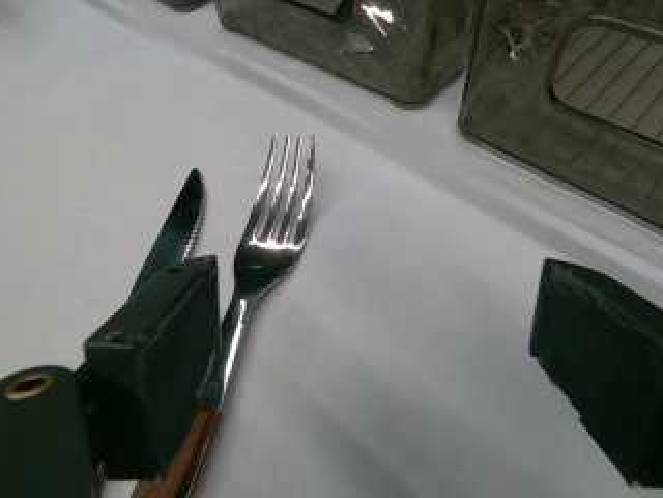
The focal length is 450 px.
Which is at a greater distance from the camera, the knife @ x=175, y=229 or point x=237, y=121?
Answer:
Point x=237, y=121 is farther.
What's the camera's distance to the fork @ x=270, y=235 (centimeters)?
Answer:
That's 17.1 cm.
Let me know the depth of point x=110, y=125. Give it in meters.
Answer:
Roughly 0.224 m.
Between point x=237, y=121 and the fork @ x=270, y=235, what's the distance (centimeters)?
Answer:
About 7.6 cm apart.
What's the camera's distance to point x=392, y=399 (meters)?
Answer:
About 0.132 m.
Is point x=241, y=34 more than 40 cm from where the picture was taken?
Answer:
No
